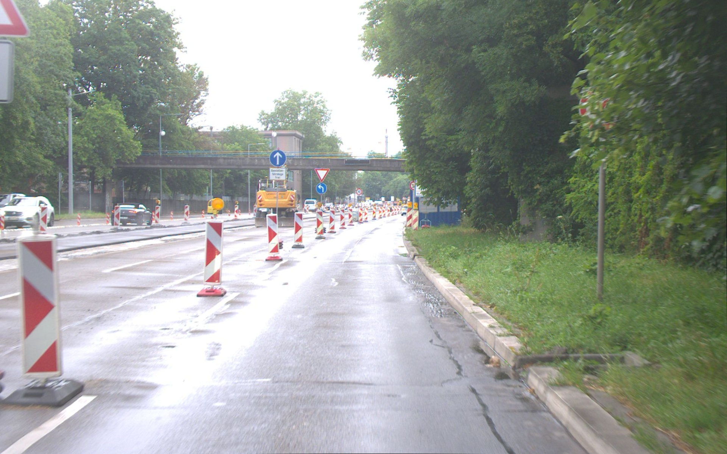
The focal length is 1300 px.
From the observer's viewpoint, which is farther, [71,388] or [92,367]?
[92,367]

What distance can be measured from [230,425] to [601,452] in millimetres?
2618

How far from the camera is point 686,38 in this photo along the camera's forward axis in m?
8.43

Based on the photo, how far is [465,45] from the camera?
109 feet

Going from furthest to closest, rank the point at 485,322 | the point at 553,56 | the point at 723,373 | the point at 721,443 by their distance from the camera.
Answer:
the point at 553,56
the point at 485,322
the point at 723,373
the point at 721,443

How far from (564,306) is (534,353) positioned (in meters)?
3.83

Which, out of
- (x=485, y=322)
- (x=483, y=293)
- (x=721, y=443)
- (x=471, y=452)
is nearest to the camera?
(x=721, y=443)

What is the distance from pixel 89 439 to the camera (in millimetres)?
8281

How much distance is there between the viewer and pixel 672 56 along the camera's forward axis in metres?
8.63

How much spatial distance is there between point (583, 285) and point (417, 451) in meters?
9.15

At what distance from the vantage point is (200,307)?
61.2ft

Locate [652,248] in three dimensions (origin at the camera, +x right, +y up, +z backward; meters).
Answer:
(5.02, -0.45, -22.34)

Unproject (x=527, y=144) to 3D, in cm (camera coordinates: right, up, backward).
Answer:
(428, 199, -3331)

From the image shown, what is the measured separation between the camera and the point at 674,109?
881cm

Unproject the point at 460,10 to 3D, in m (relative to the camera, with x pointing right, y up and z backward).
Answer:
(2.46, 5.23, -32.14)

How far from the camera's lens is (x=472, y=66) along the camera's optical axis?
35.4 metres

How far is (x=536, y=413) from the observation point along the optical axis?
953 centimetres

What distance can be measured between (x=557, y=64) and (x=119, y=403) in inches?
977

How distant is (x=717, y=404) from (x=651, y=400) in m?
0.66

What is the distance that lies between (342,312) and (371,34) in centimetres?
2096

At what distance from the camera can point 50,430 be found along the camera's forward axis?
8.75m

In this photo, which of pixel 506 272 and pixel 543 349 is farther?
pixel 506 272
